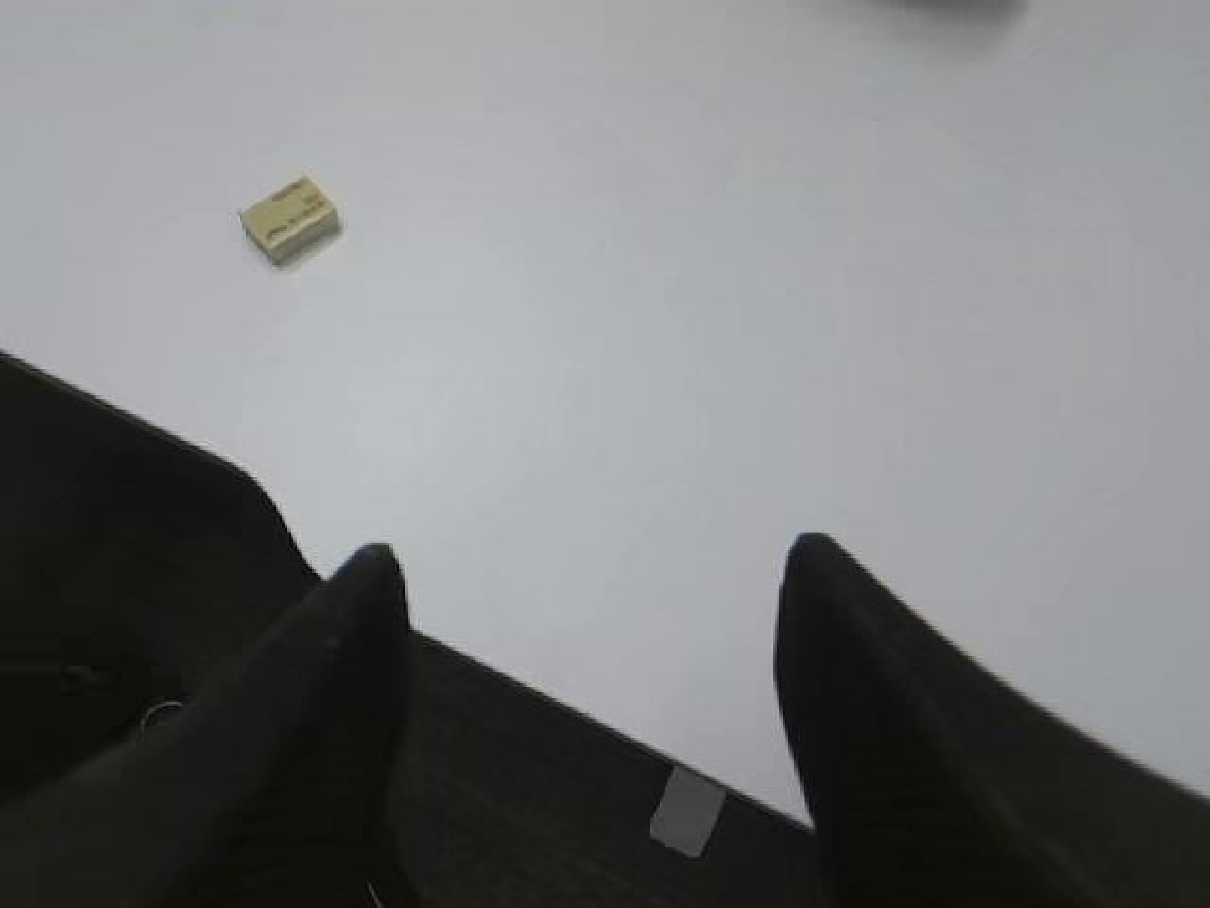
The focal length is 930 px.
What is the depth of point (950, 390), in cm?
38.0
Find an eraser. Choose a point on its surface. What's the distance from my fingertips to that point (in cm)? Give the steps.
Where the fingertips would meet: at (600, 613), depth ~ 12.1 cm
Eraser: at (295, 216), depth ~ 36.5 cm
Forward = object depth - fingertip depth = 36.5 - 12.1 = 24.4 cm
Right of the fingertips ~ -12.1 cm
Down from the fingertips ~ -10.5 cm
Straight-line distance = sqrt(forward**2 + right**2 + down**2) = sqrt(24.4**2 + (-12.1)**2 + (-10.5)**2) = 29.2 cm
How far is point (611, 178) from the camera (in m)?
0.402
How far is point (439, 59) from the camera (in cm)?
41.6
